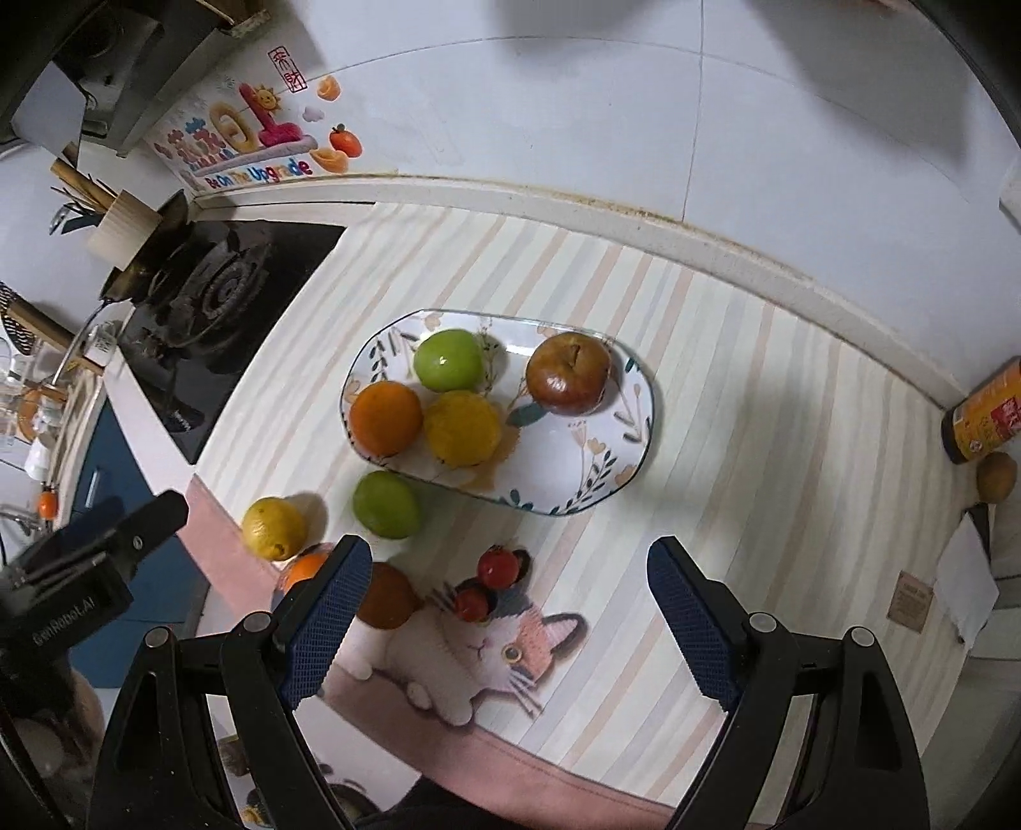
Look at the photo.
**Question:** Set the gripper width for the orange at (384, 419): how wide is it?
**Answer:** 6.1 cm

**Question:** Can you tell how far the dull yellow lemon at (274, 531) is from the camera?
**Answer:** 29.3 cm

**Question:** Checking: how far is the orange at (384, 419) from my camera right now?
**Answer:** 30.0 cm

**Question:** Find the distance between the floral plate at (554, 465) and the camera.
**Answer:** 31.1 cm

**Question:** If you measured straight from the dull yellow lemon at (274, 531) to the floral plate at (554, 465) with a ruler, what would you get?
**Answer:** 24.6 cm

